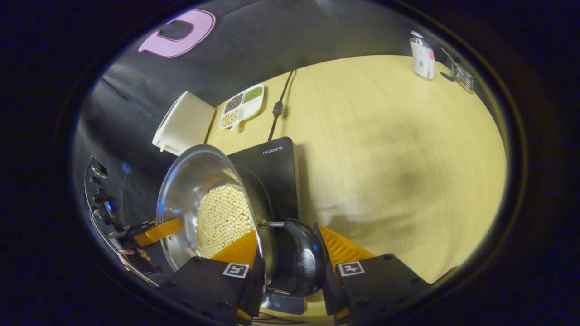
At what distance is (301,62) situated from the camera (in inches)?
13.32

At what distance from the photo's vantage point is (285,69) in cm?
36.8

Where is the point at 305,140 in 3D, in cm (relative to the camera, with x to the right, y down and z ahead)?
(2.7, -5.5, 26.6)

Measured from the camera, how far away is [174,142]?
1.062 feet

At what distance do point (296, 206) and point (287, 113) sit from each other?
0.237m

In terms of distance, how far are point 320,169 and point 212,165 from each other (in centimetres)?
17.1

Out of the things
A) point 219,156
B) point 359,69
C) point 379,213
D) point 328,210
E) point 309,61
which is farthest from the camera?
point 309,61

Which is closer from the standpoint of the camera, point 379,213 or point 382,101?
point 379,213

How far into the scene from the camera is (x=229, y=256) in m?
0.078

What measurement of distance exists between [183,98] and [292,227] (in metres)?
0.526

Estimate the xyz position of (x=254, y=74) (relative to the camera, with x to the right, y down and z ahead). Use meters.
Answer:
(-0.118, -0.341, 0.374)

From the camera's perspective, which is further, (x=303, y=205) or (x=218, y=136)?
(x=218, y=136)

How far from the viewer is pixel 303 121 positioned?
0.283 m

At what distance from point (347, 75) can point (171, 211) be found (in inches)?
20.88

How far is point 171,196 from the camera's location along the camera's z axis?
208 millimetres

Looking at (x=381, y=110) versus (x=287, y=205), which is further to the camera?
(x=381, y=110)

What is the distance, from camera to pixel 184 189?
0.220m

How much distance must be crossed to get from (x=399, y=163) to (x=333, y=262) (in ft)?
0.616

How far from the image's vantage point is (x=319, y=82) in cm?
30.6

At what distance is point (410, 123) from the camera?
0.592 feet

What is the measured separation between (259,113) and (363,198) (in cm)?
32.2

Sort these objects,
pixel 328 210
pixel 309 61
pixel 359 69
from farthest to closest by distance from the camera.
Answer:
pixel 309 61 → pixel 359 69 → pixel 328 210

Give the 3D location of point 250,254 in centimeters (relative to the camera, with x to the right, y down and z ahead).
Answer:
(-2.9, 7.2, 8.4)
